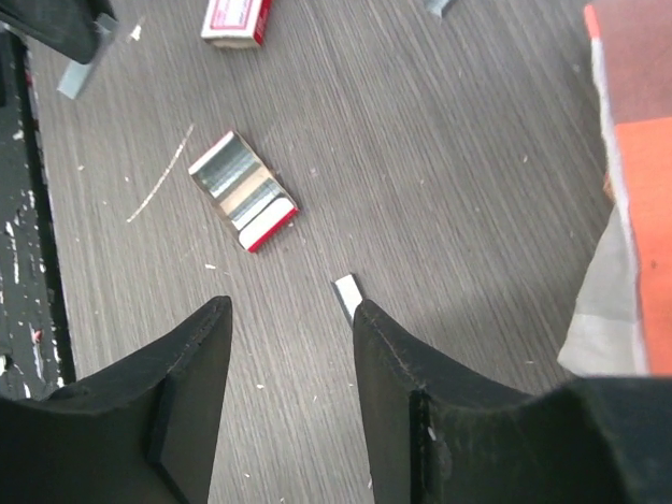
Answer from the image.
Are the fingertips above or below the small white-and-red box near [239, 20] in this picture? below
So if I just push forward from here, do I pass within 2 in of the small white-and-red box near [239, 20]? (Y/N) Y
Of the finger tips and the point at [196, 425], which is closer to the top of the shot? the finger tips
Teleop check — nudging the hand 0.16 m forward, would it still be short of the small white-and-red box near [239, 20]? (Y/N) Y
